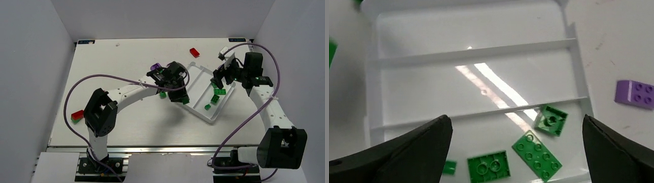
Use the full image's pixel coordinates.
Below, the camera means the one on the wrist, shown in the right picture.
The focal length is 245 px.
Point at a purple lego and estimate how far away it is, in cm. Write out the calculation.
Position in the image: (636, 94)
Edges: (633, 106), (638, 82)
Size in the image = √((638 - 633)² + (106 - 82)²) = 25 px
True size ≈ 3.5 cm
Distance from the camera = focal length · true size / size in the image = 245 · 3.5 / 25 = 34.3 cm
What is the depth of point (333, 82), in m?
0.30
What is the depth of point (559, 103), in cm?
33.9
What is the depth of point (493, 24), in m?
0.35
